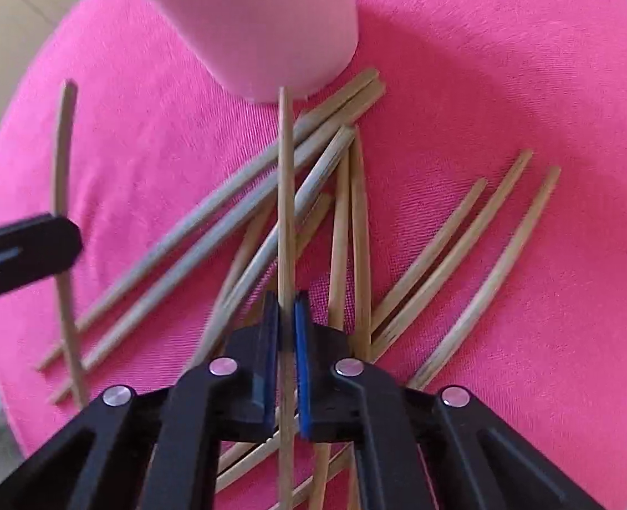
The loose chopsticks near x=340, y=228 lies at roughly 13.6 centimeters from the camera.
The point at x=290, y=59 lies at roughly 11.4 centimeters from the camera.
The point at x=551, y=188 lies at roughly 12.6 centimeters from the camera.
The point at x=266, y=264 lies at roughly 13.9 centimeters from the camera.
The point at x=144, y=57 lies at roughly 16.0 centimeters from the camera.
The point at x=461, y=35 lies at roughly 13.6 centimeters from the camera.
